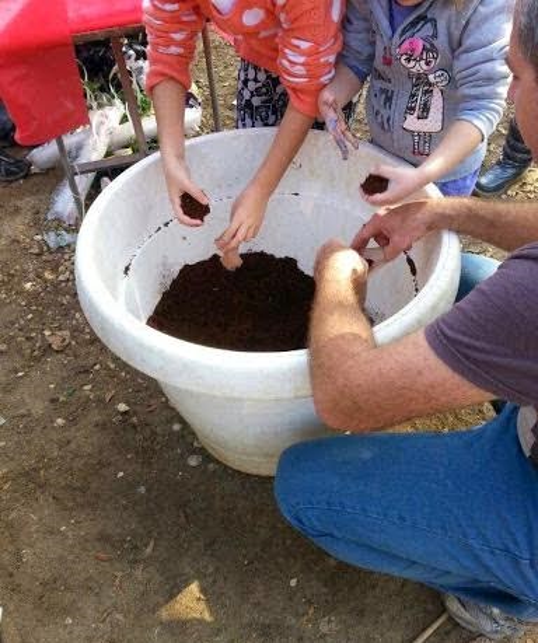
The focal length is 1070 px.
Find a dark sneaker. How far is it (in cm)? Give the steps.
Pixel: (499, 177)
Edges: (474, 194), (528, 163)
Apparent size = sqrt((528 - 474)^2 + (194 - 163)^2) = 62 px
Real size ≈ 16.5 cm
Distance from the camera = focal length * real size / apparent size = 1070 * 16.5 / 62 = 284.8 cm
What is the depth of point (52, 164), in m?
2.95
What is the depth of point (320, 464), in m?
1.79
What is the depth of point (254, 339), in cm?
201.2
